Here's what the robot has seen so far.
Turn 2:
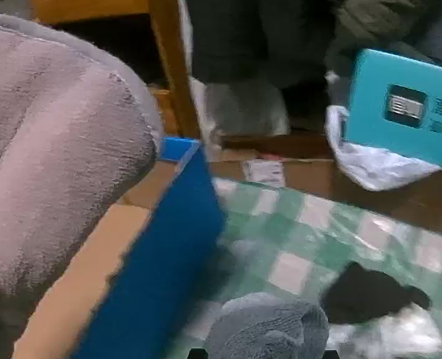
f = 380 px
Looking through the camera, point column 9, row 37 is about 14.2 cm away.
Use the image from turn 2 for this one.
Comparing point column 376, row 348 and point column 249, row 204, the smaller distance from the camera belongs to point column 376, row 348.
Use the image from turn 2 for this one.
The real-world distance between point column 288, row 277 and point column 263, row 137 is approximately 56.6 cm.
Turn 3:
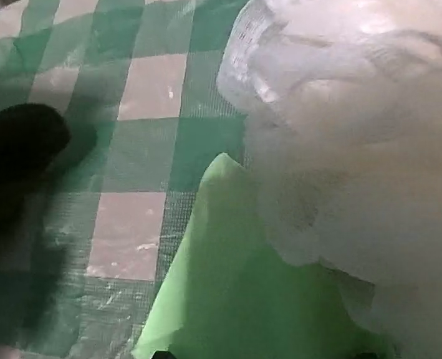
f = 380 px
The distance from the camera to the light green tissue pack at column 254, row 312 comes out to 11.9 cm.
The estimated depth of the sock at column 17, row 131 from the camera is 13.3 cm.
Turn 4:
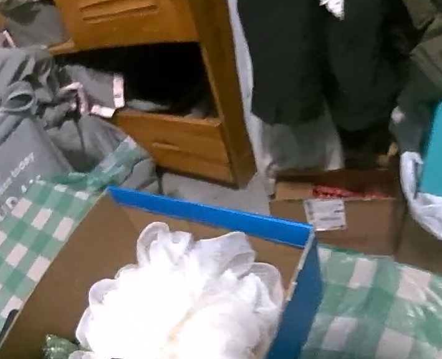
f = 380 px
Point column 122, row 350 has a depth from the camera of 22.3 cm.
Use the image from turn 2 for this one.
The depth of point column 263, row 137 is 86.0 cm.
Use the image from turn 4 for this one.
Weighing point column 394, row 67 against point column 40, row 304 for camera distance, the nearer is point column 40, row 304.
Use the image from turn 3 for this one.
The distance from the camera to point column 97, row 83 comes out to 17.9 cm.
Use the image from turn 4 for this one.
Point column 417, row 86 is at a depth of 43.5 cm.
